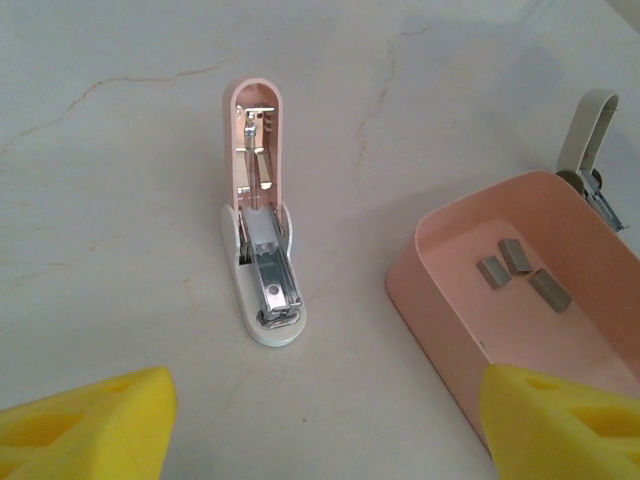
1. Give me the range from the camera to the table located at <120, 200>. I need it in millimetres. Digits only.
185
2. Would you say the stapler located at <268, 270> lies more than 300 millimeters from where the camera is?
Nope
3. Estimate the distance from the camera to the spot at pixel <27, 135>. I need it in millimetres. Digits only.
187
4. How much distance lies between the table located at <120, 200> and the stapler located at <268, 270>, point to point? I need it in millimetres. Digits only.
81
5. Figure out whether the spot at pixel <428, 60> or the spot at pixel <264, 380> is nearer the camera.
spot at pixel <264, 380>
6. Distance of the spot at pixel <372, 71> from the lens? I need it in millimetres. Digits only.
304
